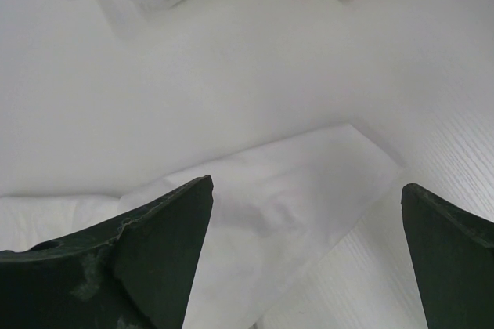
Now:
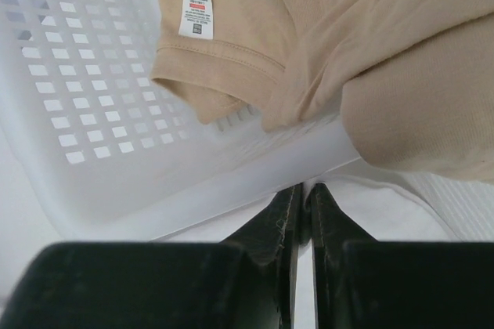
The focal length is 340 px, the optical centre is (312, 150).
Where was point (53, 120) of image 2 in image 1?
out of view
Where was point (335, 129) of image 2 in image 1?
out of view
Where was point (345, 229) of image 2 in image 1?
on the gripper
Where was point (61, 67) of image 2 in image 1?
out of view
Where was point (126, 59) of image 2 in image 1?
out of view
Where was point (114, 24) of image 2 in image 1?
out of view
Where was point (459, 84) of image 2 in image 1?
out of view
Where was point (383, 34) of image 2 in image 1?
out of view
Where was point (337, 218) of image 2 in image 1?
on the gripper
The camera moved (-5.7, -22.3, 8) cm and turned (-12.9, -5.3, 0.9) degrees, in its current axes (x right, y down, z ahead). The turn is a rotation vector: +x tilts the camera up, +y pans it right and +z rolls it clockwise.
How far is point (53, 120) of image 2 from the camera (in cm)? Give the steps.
Match in image 1: out of view, so can't triangulate
Depth: about 18.0 cm
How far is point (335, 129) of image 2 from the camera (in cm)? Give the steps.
Match in image 1: out of view, so can't triangulate
Depth: about 11.5 cm
